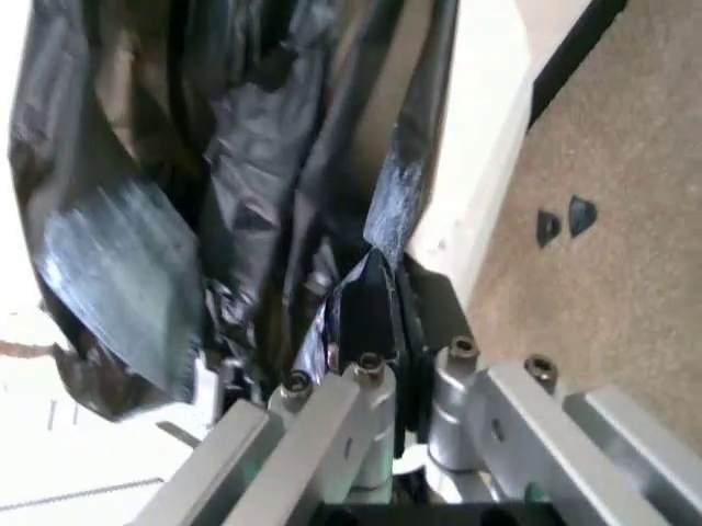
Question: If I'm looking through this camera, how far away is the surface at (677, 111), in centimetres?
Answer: 46 centimetres

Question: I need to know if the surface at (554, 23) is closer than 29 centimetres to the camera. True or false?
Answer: false

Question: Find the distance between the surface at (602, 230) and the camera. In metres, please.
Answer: 0.53 metres

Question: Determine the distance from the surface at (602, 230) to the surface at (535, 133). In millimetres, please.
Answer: 175 millimetres

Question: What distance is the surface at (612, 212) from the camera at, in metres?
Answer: 0.52 metres

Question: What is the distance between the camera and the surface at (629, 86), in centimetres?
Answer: 51 centimetres

